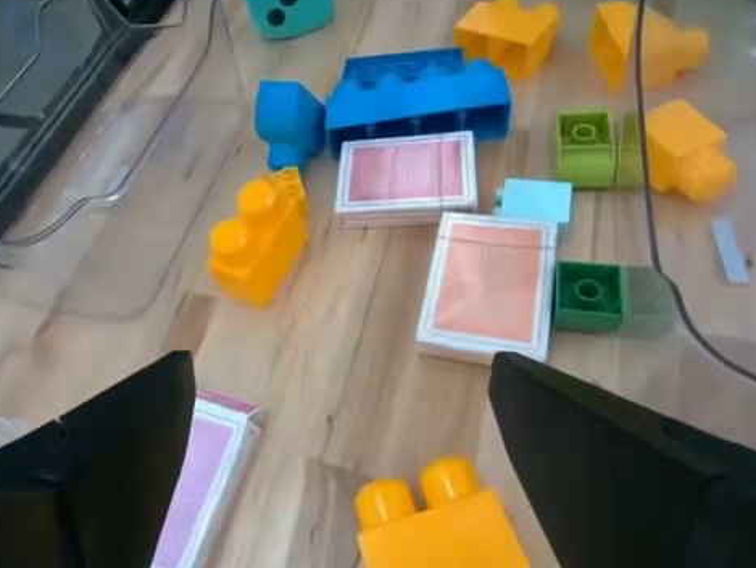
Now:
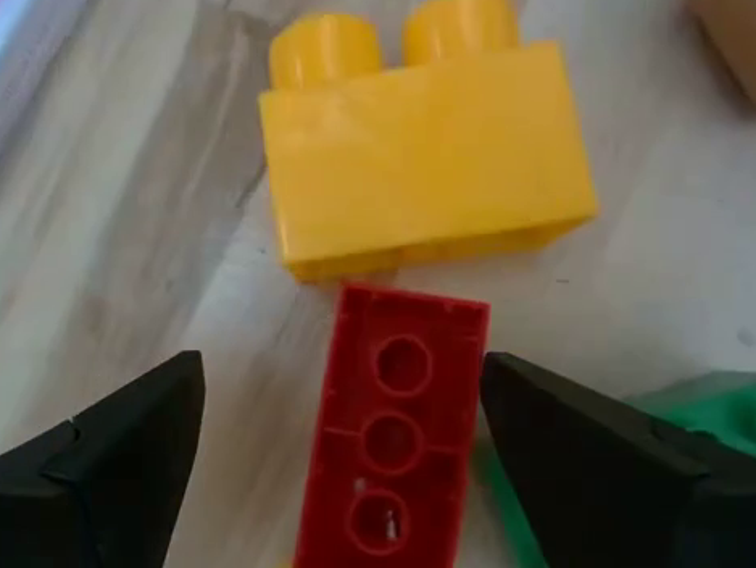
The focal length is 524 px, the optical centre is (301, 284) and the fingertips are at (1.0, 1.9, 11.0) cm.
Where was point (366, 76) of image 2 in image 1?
[404, 519]
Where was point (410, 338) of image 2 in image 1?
out of view
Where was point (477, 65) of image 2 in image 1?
[456, 508]
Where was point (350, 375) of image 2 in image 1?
out of view
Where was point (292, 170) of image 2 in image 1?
out of view
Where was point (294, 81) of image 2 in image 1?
[369, 524]
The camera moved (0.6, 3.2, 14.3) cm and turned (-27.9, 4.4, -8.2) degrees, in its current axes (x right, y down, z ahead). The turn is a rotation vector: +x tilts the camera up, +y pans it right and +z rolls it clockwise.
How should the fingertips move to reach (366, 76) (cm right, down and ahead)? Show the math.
In image 1: (404, 519)
Lens distortion: small
Corrected for the turn = (404, 519) rotated by (27.9, -4.4, 8.2) degrees = (341, 258)
Parallax in y = 258 - 76 = 182 px
Pixels from centre = 258 - 284 = -26 px
Depth = (focal length · move down - pixels from centre · move ahead) / parallax = (524 · 3.2 - (-26) · 14.3) / 182 = (1676.8 - (-371.8)) / 182 = 2048.6 / 182 = 11.3 cm
Right of the camera = (x - centre x) · depth / focal length = (366 - 301) · 11.3 / 524 = 1.4 cm
Down from the camera = (y - centre y) · depth / focal length = (76 - 284) · 11.3 / 524 = -4.5 cm
Offset = (right, down, depth) - fingertips = (1.4, -4.5, 11.3) - (1.0, 1.9, 11.0) = (0.4, -6.4, 0.3) cm
Between the fingers? no
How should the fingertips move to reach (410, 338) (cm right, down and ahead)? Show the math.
In image 1: out of view, so can't triangulate
Depth by eye ≈ 10.8 cm
Right of the camera = (x - centre x) · depth / focal length = (410 - 301) · 10.8 / 524 = 2.2 cm
Down from the camera = (y - centre y) · depth / focal length = (338 - 284) · 10.8 / 524 = 1.1 cm
Offset = (right, down, depth) - fingertips = (2.2, 1.1, 10.8) - (1.0, 1.9, 11.0) = (1.2, -0.8, -0.2) cm
Between the fingers? yes
